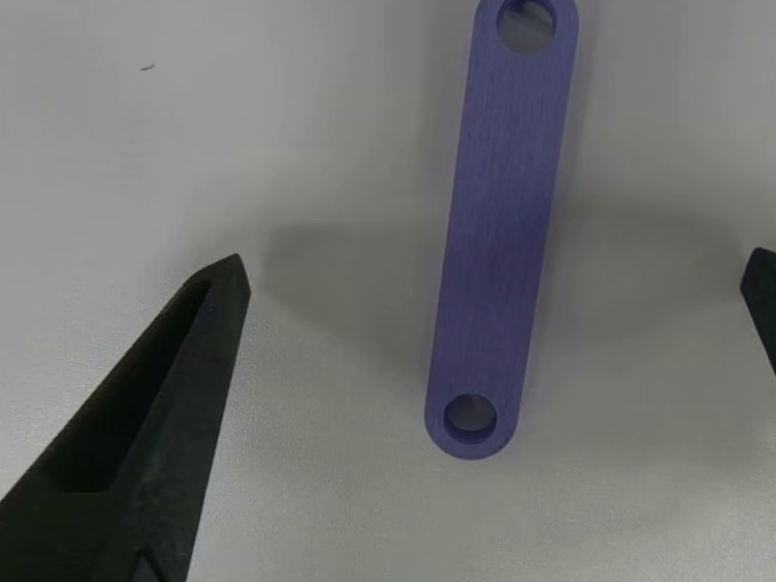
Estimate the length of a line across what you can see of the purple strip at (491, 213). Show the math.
Real span ≈ 1.8 cm
Endpoints: (450, 209), (550, 221)
Span in the image = √((550 − 450)² + (221 − 209)²) = 101 px
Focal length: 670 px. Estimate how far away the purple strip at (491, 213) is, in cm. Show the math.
Distance from the camera = focal length × real span / span in the image = 670 × 1.8 / 101 = 11.9 cm
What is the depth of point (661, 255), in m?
0.127
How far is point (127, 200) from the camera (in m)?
0.132
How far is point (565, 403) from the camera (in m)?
0.134
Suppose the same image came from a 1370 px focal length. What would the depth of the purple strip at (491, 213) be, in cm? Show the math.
Distance from the camera = focal length × real span / span in the image = 1370 × 1.8 / 101 = 24.4 cm
